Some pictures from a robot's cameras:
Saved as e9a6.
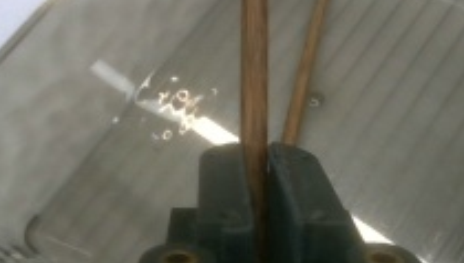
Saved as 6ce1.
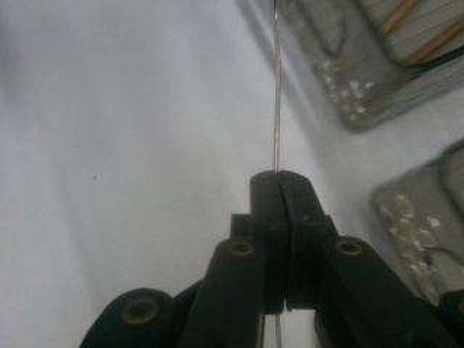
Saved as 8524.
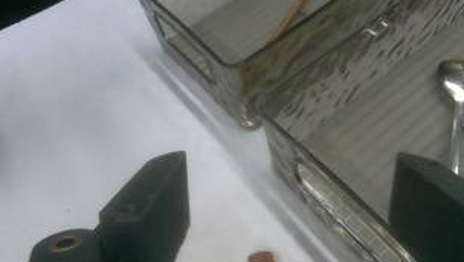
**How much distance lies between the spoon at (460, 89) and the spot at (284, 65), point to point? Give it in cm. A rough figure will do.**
15

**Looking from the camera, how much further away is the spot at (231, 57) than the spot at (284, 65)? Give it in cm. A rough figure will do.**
8

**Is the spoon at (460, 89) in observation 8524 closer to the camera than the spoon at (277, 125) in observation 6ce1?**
nope

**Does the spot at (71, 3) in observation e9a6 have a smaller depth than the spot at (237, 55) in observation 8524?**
yep

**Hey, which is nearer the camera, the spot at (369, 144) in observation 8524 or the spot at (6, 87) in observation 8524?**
spot at (369, 144) in observation 8524

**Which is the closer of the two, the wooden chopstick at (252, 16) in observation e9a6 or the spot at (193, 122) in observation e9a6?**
wooden chopstick at (252, 16) in observation e9a6

